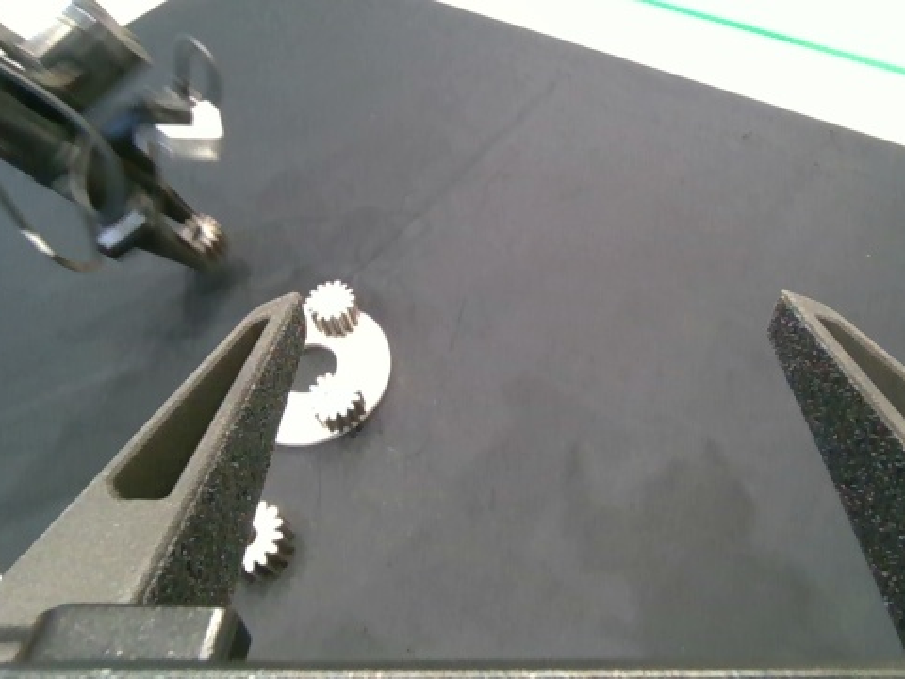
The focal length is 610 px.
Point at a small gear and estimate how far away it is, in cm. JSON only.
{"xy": [332, 310], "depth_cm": 52.3}
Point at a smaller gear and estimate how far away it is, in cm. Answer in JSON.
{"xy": [270, 547], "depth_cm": 42.6}
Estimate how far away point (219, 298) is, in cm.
58.1
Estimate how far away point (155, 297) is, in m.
0.59
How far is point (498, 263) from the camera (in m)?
0.59
